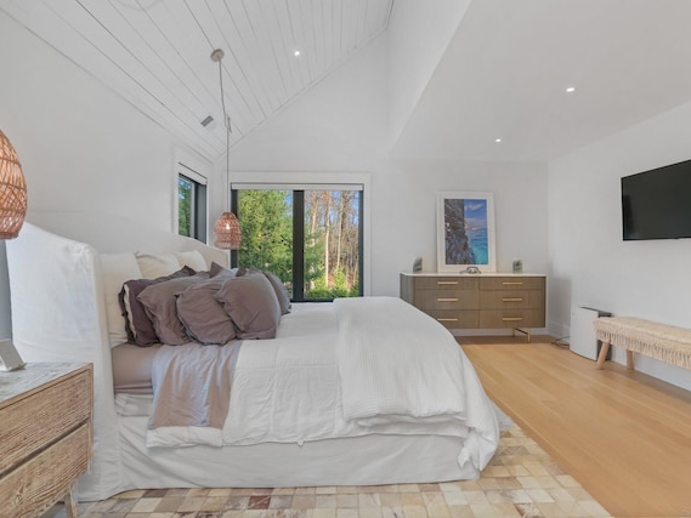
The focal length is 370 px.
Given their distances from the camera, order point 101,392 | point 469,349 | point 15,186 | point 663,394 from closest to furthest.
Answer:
point 15,186, point 101,392, point 663,394, point 469,349

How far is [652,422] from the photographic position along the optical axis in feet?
7.44

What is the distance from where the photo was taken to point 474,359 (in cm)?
360

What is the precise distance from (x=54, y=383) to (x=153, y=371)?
0.41 meters

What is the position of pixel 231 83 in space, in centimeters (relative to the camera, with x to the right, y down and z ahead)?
(-97, -151, 324)

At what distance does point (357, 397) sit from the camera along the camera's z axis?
156 cm

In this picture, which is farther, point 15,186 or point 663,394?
point 663,394

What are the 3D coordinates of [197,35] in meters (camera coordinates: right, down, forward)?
(-0.96, -1.45, 2.46)

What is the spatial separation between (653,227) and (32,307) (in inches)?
163

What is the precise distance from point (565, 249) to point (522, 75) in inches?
107

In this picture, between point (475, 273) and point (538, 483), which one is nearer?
point (538, 483)

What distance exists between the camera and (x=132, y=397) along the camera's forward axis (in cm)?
166

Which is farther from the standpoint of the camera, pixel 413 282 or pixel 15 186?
pixel 413 282

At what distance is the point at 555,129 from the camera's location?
136 inches

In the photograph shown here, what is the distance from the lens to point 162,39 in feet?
7.53

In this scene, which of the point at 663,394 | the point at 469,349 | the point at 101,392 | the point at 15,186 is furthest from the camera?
the point at 469,349

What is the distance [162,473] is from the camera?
66.1 inches

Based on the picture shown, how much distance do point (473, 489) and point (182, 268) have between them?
2.03m

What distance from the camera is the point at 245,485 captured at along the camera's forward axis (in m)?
1.67

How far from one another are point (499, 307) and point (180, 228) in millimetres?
3569

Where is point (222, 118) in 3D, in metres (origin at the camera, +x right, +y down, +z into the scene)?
(-1.19, -1.38, 3.70)

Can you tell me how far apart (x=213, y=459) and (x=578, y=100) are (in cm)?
331

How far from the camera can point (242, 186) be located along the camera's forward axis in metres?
4.59
